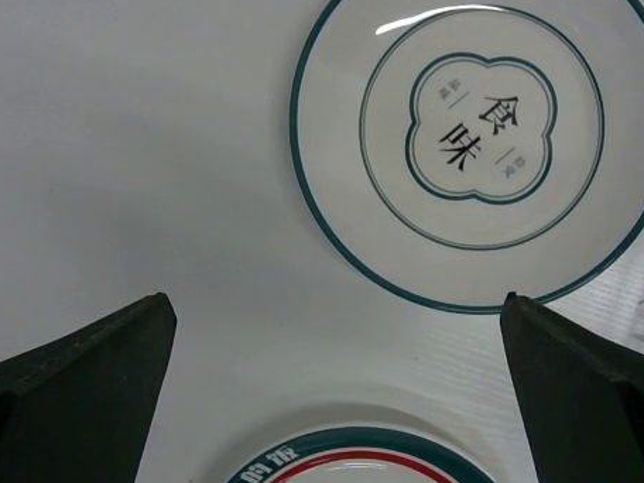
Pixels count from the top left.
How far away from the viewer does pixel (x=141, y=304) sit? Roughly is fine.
14 centimeters

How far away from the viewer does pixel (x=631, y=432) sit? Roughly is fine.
8 centimeters

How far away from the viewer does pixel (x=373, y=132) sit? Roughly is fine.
30 centimeters

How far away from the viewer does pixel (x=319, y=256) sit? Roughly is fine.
31 centimeters

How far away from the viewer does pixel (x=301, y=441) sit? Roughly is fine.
30 centimeters

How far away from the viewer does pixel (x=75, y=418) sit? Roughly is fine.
10 centimeters

